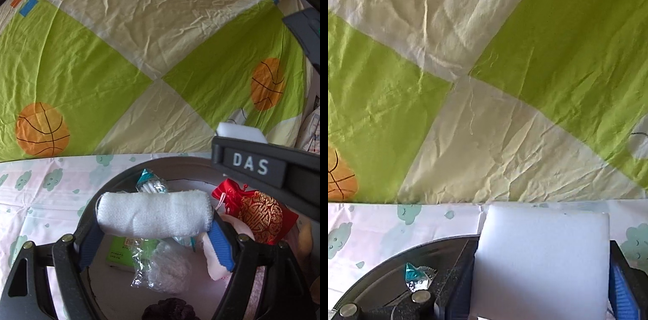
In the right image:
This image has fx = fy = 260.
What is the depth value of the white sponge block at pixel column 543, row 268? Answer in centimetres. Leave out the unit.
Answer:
9.5
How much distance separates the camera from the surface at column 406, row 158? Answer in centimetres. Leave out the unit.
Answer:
31.5
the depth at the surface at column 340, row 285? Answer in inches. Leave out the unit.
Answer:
10.1
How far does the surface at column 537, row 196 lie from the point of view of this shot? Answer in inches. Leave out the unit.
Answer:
13.2
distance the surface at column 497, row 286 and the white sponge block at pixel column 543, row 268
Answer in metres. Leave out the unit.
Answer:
0.020
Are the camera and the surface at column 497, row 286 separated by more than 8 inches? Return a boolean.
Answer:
False
